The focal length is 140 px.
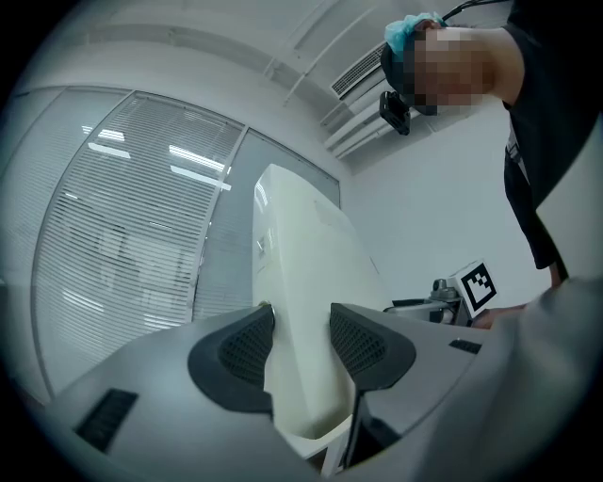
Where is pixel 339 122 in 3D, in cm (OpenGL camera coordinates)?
(52.3, 164.0, -167.9)

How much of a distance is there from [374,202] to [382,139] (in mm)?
949

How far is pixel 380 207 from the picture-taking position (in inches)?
52.32

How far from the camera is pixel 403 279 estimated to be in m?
0.979

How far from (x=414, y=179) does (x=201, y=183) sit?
1743mm

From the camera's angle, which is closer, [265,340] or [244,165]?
[265,340]

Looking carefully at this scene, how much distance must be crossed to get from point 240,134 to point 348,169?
1390mm

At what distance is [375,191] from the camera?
1.424 metres

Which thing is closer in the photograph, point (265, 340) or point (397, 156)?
point (265, 340)

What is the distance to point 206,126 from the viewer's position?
773mm

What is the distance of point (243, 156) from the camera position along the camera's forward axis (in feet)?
3.014

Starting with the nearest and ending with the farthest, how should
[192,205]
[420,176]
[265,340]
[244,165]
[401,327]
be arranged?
[401,327]
[265,340]
[192,205]
[244,165]
[420,176]

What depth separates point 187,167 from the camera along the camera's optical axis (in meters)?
0.672

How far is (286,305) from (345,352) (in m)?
0.052

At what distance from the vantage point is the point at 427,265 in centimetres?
87.5

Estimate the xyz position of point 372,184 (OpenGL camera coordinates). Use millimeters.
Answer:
(793, 608, -1475)

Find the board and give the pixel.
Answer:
(301,272)

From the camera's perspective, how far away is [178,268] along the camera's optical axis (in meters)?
0.567
